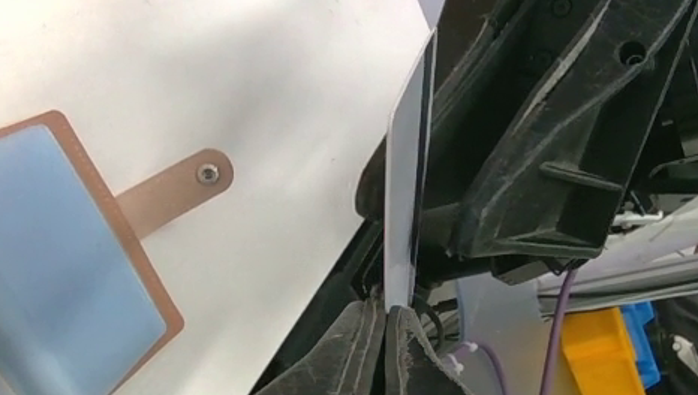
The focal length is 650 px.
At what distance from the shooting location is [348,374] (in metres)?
0.096

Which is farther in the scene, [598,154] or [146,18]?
[146,18]

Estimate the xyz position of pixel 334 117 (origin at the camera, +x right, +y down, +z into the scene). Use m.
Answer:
(-0.009, -0.056, 0.470)

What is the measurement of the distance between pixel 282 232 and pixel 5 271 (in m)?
0.172

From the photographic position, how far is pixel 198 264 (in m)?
0.317

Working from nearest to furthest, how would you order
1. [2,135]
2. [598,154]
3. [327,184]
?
[598,154]
[2,135]
[327,184]

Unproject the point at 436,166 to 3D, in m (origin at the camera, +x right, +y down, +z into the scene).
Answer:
(0.027, -0.009, 0.198)

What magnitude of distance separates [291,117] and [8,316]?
0.229 metres

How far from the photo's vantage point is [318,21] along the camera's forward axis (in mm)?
487

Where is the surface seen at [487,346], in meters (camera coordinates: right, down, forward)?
(0.130, 0.140, 0.592)

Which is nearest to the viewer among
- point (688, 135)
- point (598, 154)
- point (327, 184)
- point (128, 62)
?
point (598, 154)

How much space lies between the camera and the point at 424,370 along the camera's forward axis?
0.318ft

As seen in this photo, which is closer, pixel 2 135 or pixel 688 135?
pixel 2 135

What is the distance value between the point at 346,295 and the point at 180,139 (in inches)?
6.07

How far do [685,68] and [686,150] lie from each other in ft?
0.156

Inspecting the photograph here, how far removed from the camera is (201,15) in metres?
0.371

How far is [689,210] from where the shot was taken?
0.401 m

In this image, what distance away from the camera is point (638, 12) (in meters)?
0.187

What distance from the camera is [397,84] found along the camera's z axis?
58.4 cm

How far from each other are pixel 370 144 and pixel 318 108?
70mm

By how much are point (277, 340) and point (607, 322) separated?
0.580 m

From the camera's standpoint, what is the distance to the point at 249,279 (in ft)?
1.132
